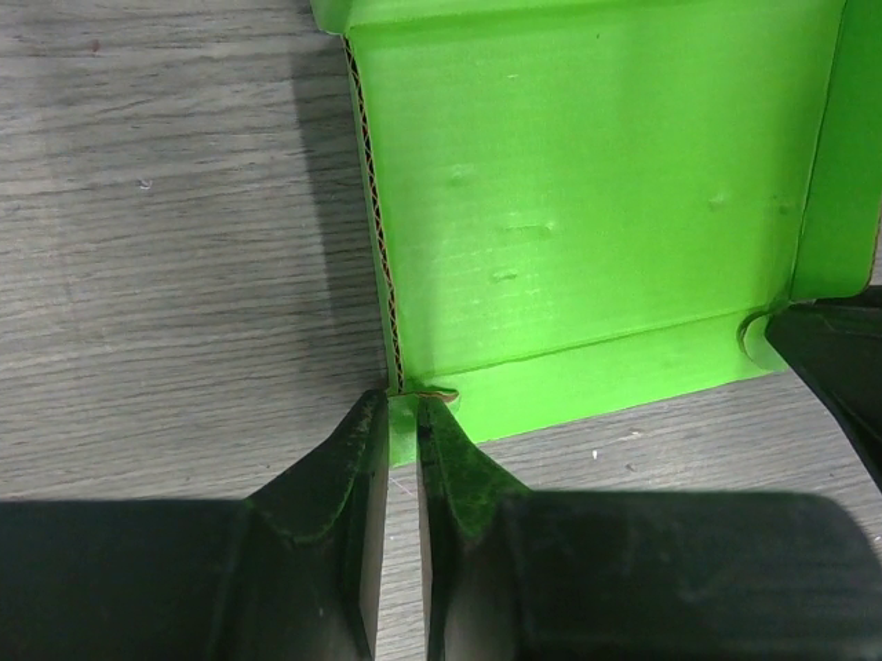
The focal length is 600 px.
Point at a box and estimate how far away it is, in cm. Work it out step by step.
Position in the image: (630, 150)
Opposite edges: (371, 220), (878, 220)
Size in the image = 878 - 371 = 507 px
Real size: about 12.0 cm
Distance from the camera = focal length * real size / size in the image = 600 * 12.0 / 507 = 14.2 cm
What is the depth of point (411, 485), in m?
0.16
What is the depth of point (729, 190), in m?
0.15
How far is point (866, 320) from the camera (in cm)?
13.6
